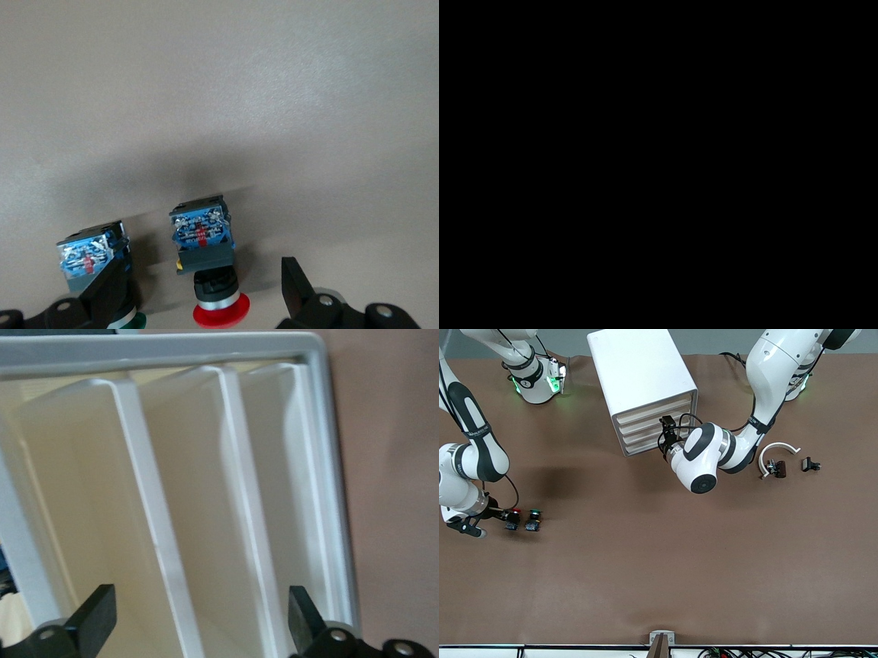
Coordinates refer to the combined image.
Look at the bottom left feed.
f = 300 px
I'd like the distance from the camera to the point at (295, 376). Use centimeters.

21.8 cm

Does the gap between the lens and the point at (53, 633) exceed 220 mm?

No

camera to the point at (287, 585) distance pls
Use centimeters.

29.9 cm

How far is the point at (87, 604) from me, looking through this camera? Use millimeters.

130 mm

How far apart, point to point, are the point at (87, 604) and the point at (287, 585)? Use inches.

8.5 in

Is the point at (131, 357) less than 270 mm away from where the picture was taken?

Yes

